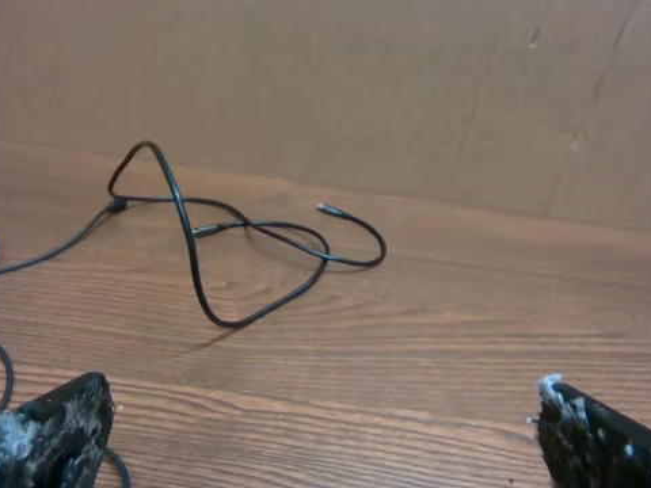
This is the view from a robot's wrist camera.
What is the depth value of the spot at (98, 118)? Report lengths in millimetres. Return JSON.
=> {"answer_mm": 593}
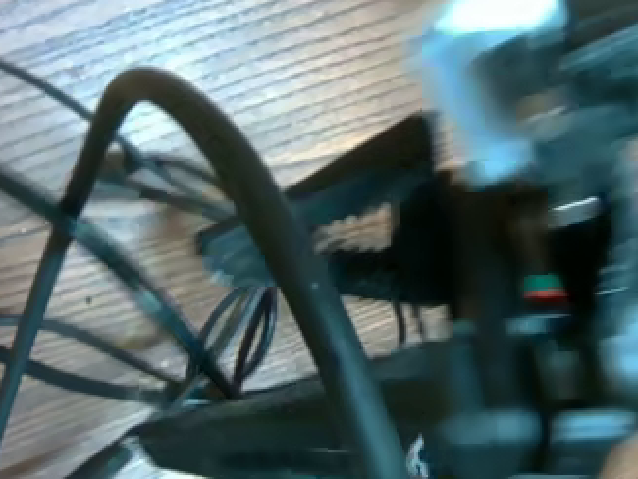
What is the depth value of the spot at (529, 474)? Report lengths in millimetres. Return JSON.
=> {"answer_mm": 126}
